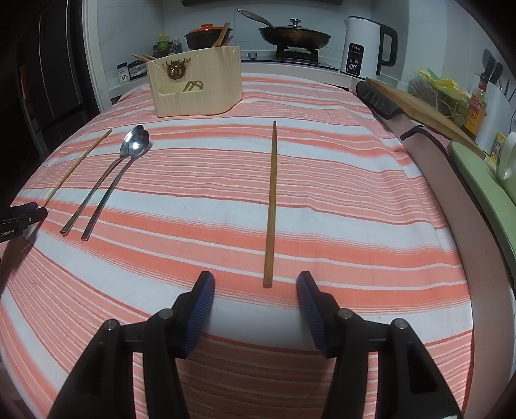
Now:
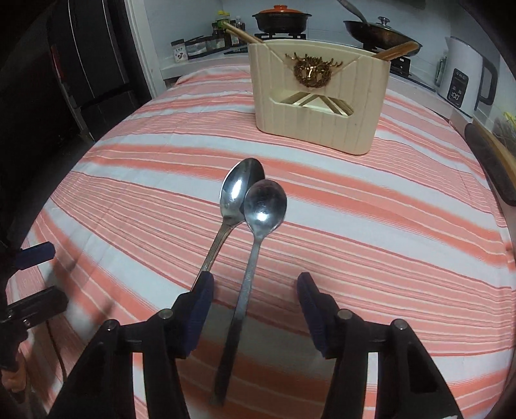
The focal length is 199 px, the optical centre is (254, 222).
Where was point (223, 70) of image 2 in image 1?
hidden
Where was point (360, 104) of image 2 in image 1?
[205, 79]
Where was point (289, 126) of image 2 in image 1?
[172, 107]
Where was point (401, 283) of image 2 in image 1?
[219, 161]
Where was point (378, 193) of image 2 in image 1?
[220, 126]
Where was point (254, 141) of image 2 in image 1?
[152, 122]
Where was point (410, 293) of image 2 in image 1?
[225, 165]
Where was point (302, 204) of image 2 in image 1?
[163, 141]
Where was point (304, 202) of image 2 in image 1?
[165, 140]
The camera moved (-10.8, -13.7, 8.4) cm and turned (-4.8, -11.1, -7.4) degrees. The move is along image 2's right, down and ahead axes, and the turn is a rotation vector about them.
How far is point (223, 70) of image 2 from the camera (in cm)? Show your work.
Match in image 1: hidden, so can't triangulate
Depth by eye: about 46.3 cm
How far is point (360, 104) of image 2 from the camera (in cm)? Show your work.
Match in image 1: (205, 79)
Lens distortion: too large to triangulate
Depth by eye: about 15.8 cm
